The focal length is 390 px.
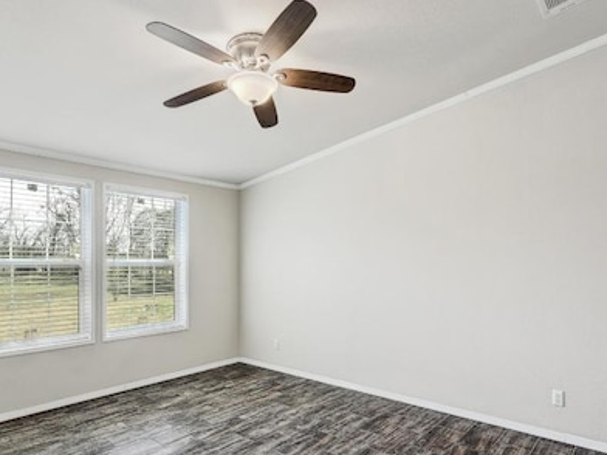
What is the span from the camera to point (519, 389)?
123 inches

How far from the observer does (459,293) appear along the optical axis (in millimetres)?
3554

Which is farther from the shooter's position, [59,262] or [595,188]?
[59,262]

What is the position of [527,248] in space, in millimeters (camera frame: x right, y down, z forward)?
(1851, 187, 3223)

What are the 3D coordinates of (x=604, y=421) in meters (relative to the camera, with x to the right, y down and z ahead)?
(2.22, 1.44, 2.74)

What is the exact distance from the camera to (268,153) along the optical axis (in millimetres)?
4600

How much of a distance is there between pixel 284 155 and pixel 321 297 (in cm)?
174

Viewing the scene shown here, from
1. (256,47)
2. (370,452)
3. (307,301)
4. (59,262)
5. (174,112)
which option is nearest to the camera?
(256,47)

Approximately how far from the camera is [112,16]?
7.35 ft

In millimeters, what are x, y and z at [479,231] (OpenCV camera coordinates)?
(1565, 50, 3488)

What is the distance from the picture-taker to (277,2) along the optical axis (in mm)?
2246

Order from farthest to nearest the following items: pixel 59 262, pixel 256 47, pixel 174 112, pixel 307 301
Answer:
pixel 307 301
pixel 59 262
pixel 174 112
pixel 256 47

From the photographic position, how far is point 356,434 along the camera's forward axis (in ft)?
10.2

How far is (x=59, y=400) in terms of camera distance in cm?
375

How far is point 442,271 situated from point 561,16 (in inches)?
81.8

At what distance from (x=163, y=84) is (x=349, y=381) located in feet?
11.2

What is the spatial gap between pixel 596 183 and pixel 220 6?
2859mm

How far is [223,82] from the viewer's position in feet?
7.78

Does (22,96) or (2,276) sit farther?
(2,276)

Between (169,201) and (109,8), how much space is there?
3.03m

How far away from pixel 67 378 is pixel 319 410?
254cm

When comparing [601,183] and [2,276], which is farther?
[2,276]

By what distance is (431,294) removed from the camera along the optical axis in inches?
147
